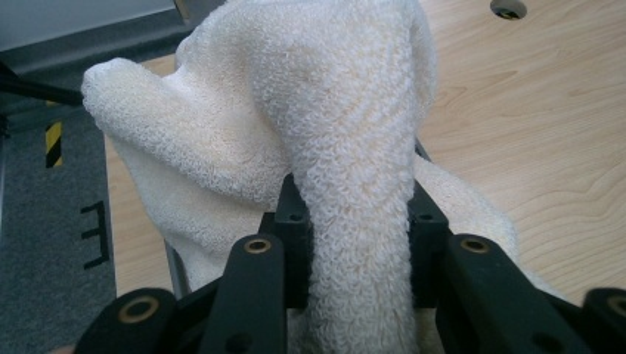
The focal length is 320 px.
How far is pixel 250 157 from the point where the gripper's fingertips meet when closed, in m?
0.04

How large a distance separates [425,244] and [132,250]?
309 mm

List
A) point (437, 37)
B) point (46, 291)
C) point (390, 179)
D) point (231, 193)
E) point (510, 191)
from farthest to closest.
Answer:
point (46, 291) → point (437, 37) → point (510, 191) → point (231, 193) → point (390, 179)

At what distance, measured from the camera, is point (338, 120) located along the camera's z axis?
0.09 meters

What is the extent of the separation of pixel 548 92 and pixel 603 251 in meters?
0.19

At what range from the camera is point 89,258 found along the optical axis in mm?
933

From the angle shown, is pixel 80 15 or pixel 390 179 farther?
pixel 80 15

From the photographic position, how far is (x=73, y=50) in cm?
128.1

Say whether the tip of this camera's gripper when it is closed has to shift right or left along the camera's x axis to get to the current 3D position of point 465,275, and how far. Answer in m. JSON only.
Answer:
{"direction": "right", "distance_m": 0.020}

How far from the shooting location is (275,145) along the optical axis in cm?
11.3

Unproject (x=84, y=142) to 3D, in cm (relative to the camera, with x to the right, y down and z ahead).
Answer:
(-79.5, -12.0, 111.2)

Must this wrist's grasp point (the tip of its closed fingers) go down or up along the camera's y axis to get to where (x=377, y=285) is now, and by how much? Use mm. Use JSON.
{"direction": "down", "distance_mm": 19}

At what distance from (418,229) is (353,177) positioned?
0.066ft

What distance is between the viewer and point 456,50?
0.41 metres

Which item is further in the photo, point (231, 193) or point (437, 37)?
point (437, 37)

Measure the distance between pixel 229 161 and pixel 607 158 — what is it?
15.89 inches

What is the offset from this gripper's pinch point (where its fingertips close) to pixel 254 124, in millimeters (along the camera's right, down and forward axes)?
(-31, -25, 2)

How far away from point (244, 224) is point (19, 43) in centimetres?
163.1

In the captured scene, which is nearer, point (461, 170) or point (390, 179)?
point (390, 179)

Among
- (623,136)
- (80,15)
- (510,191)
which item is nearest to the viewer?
(510,191)

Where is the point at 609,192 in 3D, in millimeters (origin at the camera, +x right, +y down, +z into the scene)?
(297, 16, 316)

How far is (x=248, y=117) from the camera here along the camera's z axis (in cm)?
11.6

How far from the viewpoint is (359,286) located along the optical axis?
0.07 m

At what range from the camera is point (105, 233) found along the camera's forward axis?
0.96 meters

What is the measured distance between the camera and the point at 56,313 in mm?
872

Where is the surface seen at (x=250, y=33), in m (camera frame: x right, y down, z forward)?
(-0.019, -0.045, 0.099)
